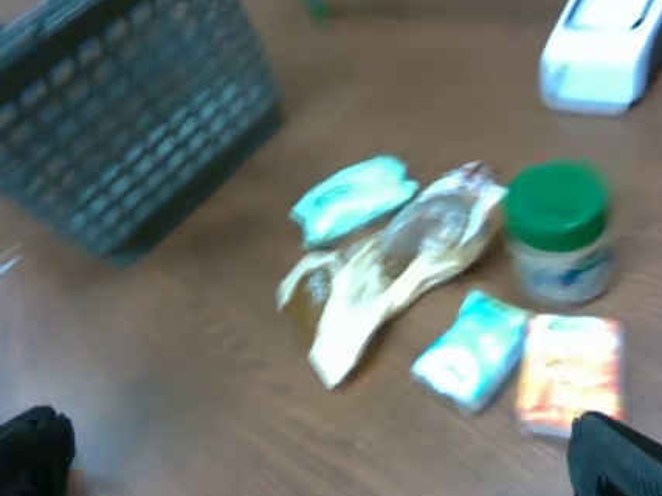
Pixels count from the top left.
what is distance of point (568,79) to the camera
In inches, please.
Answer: The depth is 19.2 inches.
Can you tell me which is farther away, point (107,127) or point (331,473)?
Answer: Point (107,127) is deeper.
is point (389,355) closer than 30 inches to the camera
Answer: yes
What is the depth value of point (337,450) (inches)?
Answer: Somewhere near 14.4 inches.
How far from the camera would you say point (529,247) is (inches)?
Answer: Point (529,247) sits about 13.1 inches away.
